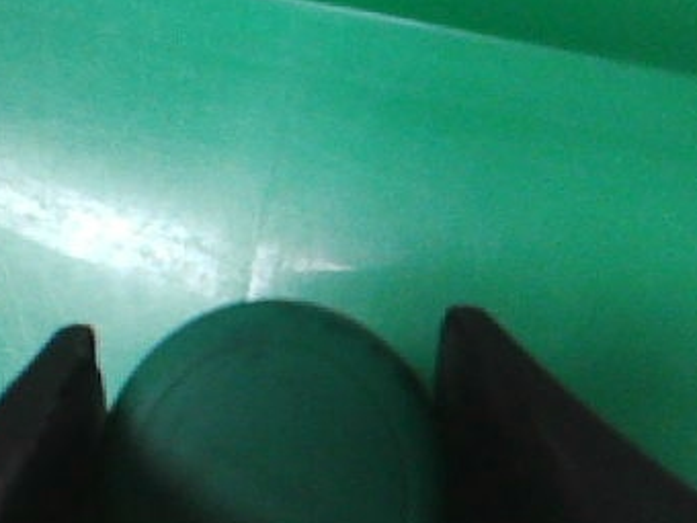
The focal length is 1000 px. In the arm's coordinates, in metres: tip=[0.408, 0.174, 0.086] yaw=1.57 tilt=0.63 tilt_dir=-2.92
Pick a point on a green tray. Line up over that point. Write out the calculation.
Green tray: at (115, 76)
Where the gripper would land: (282, 394)
Gap right in the image ≈ -0.039 m
Gap up in the image ≈ 0.058 m
Image right, in the arm's axes = (cos(yaw), sin(yaw)) = (cos(1.57), sin(1.57)) = (0.001, 1.000)
Image up, in the arm's axes = (-sin(yaw), cos(yaw)) = (-1.000, 0.001)
Move = gap right · image right + gap up · image up = -0.039 · (0.001, 1.000) + 0.058 · (-1.000, 0.001) = (-0.058, -0.039) m
Goal = tip + move = (0.408, 0.174) + (-0.058, -0.039) = (0.350, 0.135) m
Length of the move = √((-0.058)² + (-0.039)²) = 0.070 m
Already lined up (within 0.02 m)? 0.070 ≥ 0.02, so no
